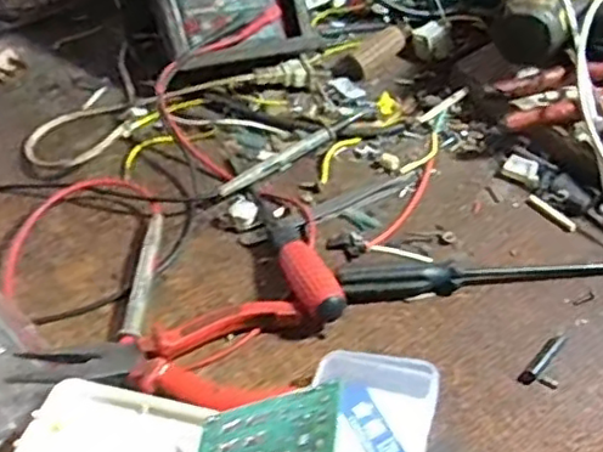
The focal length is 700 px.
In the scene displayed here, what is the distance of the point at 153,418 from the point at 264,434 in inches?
3.11

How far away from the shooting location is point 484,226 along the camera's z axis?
467mm

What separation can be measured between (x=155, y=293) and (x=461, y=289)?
18.7cm

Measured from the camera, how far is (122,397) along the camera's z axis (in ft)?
1.252

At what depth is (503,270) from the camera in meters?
0.422

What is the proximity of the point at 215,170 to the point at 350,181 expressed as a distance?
9.3 centimetres

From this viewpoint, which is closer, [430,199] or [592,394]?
[592,394]

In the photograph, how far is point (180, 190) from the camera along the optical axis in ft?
1.678

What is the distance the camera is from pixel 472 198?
1.600 ft

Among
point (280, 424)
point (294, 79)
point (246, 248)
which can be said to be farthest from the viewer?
point (294, 79)

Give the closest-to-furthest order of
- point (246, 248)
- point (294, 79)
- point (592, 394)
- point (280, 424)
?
1. point (280, 424)
2. point (592, 394)
3. point (246, 248)
4. point (294, 79)

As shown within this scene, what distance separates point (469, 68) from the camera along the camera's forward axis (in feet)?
1.804

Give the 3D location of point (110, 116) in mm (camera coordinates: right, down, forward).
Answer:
(-138, -80, 576)

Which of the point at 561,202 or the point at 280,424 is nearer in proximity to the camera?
the point at 280,424

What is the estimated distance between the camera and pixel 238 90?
0.582m

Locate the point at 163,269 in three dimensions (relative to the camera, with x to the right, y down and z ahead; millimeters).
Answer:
(-83, 29, 464)

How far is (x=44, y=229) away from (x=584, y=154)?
0.363m

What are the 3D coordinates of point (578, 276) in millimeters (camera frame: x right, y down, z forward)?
(176, 32, 424)

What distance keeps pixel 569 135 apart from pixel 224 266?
0.839ft

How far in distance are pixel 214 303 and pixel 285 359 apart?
0.062 metres

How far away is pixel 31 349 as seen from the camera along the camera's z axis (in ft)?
1.361

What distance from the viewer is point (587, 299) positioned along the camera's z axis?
1.346ft

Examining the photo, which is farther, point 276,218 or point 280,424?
point 276,218
